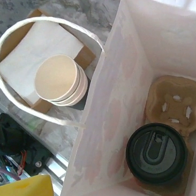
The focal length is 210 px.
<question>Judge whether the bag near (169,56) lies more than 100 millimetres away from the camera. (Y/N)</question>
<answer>Y.</answer>
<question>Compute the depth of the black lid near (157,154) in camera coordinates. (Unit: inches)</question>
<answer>Approx. 10.9 inches.</answer>
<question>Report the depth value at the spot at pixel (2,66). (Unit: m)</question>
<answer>Approx. 0.608 metres.</answer>
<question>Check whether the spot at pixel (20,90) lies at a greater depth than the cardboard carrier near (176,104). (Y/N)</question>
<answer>Y.</answer>
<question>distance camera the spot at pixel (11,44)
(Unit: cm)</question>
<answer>Approx. 61.0 centimetres.</answer>
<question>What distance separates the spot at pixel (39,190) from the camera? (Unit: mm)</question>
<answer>Approx. 85 millimetres.</answer>
